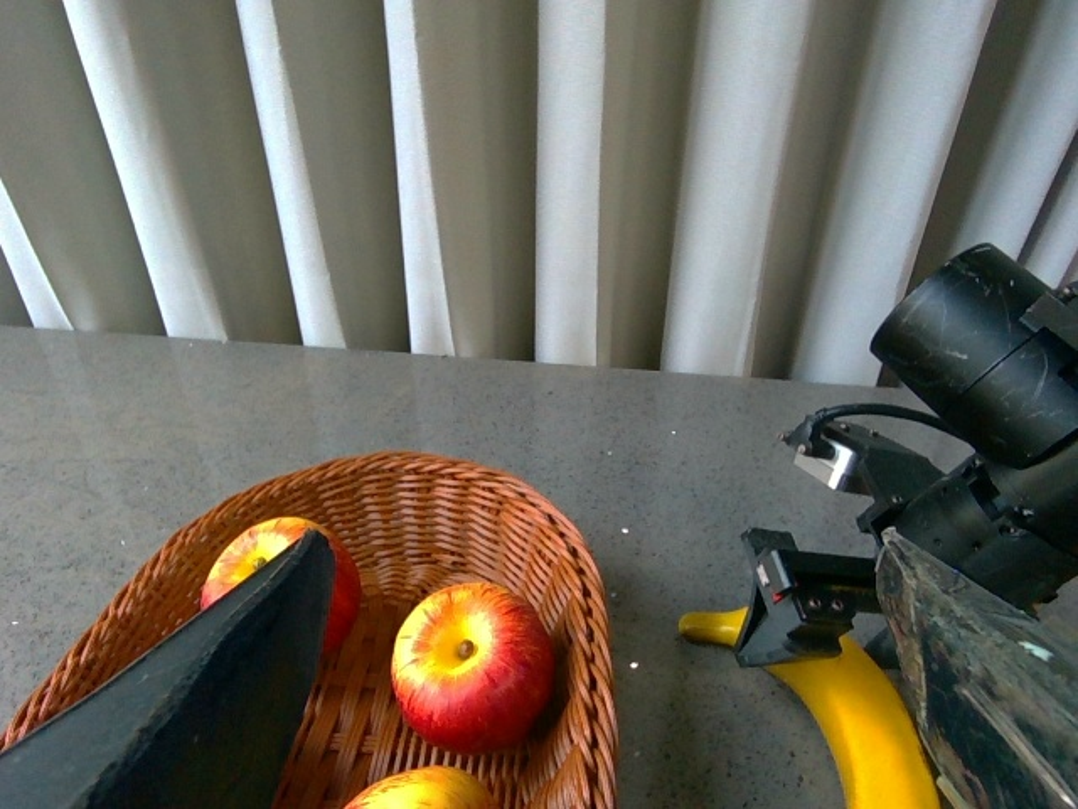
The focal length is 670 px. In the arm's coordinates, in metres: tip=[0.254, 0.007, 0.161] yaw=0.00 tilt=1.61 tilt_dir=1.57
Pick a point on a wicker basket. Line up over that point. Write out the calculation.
Wicker basket: at (425, 523)
Spot straight below the gripper: below the picture
Offset right in the picture ≈ -0.071 m
Offset up in the picture ≈ 0.253 m
Picture right, in the arm's axes = (cos(yaw), sin(yaw)) = (cos(0.00), sin(0.00)) = (1.000, 0.000)
Picture up, in the arm's axes = (-sin(yaw), cos(yaw)) = (0.000, 1.000)
Move = offset right × picture right + offset up × picture up = -0.071 × (1.000, 0.000) + 0.253 × (0.000, 1.000) = (-0.071, 0.253) m
New position = tip + move = (0.254, 0.007) + (-0.071, 0.253) = (0.183, 0.260) m
Length of the move = √((-0.071)² + 0.253²) = 0.263 m
Lined up before the move (within 0.02 m)? 0.263 ≥ 0.02, so no
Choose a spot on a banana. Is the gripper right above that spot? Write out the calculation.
Banana: at (859, 712)
Spot straight below the gripper: below the picture
Offset right in the picture ≈ 0.144 m
Offset up in the picture ≈ 0.124 m
Picture right, in the arm's axes = (cos(yaw), sin(yaw)) = (cos(0.00), sin(0.00)) = (1.000, 0.000)
Picture up, in the arm's axes = (-sin(yaw), cos(yaw)) = (0.000, 1.000)
Move = offset right × picture right + offset up × picture up = 0.144 × (1.000, 0.000) + 0.124 × (0.000, 1.000) = (0.144, 0.124) m
New position = tip + move = (0.254, 0.007) + (0.144, 0.124) = (0.398, 0.131) m
Length of the move = √(0.144² + 0.124²) = 0.190 m
Lined up (within 0.02 m)? 0.190 ≥ 0.02, so no
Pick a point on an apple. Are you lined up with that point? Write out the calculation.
Apple: at (474, 649)
Spot straight below the gripper: below the picture
Offset right in the picture ≈ -0.030 m
Offset up in the picture ≈ 0.124 m
Picture right, in the arm's axes = (cos(yaw), sin(yaw)) = (cos(0.00), sin(0.00)) = (1.000, 0.000)
Picture up, in the arm's axes = (-sin(yaw), cos(yaw)) = (0.000, 1.000)
Move = offset right × picture right + offset up × picture up = -0.030 × (1.000, 0.000) + 0.124 × (0.000, 1.000) = (-0.030, 0.124) m
New position = tip + move = (0.254, 0.007) + (-0.030, 0.124) = (0.224, 0.131) m
Length of the move = √((-0.030)² + 0.124²) = 0.128 m
Lined up (within 0.02 m)? 0.128 ≥ 0.02, so no
